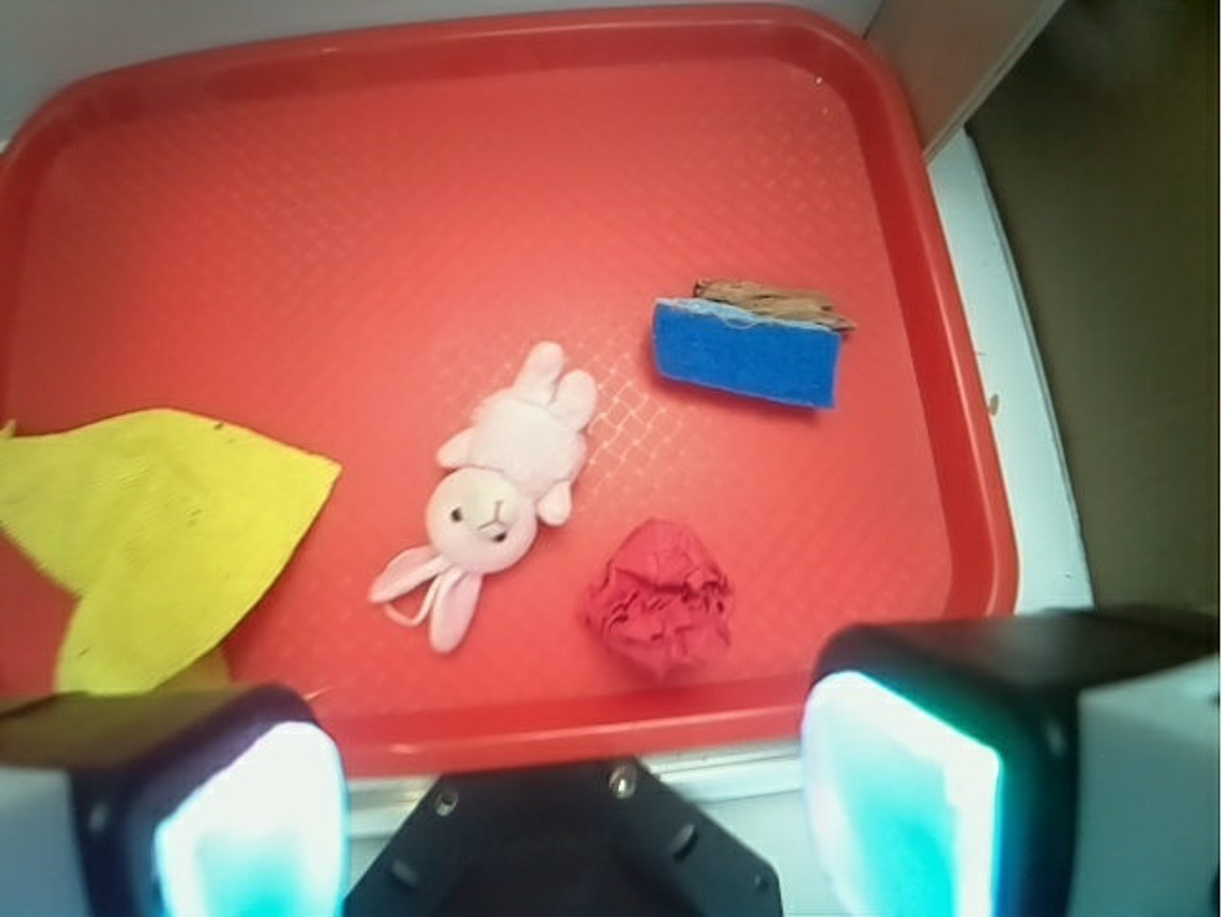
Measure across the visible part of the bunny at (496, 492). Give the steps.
True size ≈ 11.2 cm
Edge pixels: (389, 616), (593, 381)
Size in pixels = √((593 − 389)² + (616 − 381)²) = 311 px
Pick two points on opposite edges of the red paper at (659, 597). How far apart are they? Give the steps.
True size ≈ 4.6 cm
Edge pixels: (616, 554), (718, 657)
Size in pixels = √((718 − 616)² + (657 − 554)²) = 145 px
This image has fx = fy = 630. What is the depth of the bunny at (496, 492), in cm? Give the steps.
Distance from the camera = focal length × true size ÷ size in pixels = 630 × 11.2 ÷ 311 = 22.7 cm
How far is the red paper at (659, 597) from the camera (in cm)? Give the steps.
Distance from the camera = focal length × true size ÷ size in pixels = 630 × 4.6 ÷ 145 = 20.0 cm
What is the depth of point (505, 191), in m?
0.261
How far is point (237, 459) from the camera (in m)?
0.232
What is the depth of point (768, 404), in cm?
24.7
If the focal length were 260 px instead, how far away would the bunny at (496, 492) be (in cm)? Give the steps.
Distance from the camera = focal length × true size ÷ size in pixels = 260 × 11.2 ÷ 311 = 9.4 cm
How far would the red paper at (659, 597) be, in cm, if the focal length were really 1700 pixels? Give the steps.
Distance from the camera = focal length × true size ÷ size in pixels = 1700 × 4.6 ÷ 145 = 53.9 cm
